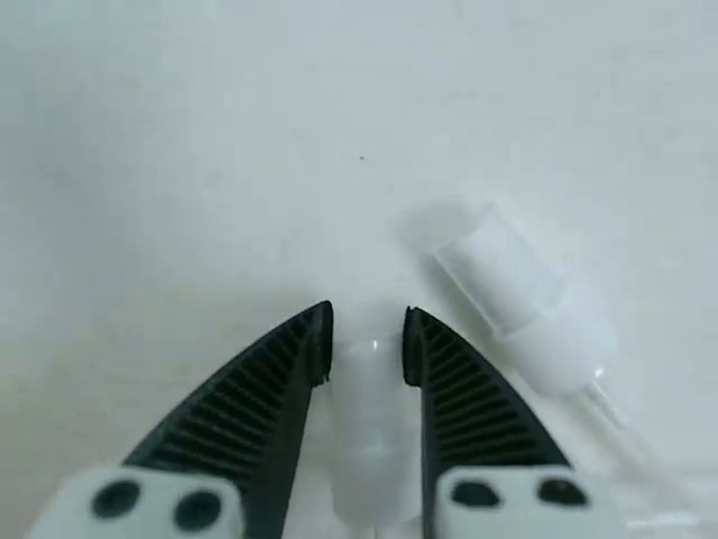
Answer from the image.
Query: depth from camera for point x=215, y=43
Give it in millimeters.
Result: 152 millimeters.
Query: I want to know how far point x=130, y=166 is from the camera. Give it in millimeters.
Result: 154 millimeters.
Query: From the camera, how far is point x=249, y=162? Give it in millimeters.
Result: 151 millimeters.
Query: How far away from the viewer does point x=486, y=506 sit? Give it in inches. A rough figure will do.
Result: 3 inches.
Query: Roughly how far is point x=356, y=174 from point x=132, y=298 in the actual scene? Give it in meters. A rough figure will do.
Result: 0.08 meters.
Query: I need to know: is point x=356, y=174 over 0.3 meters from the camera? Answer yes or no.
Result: No.
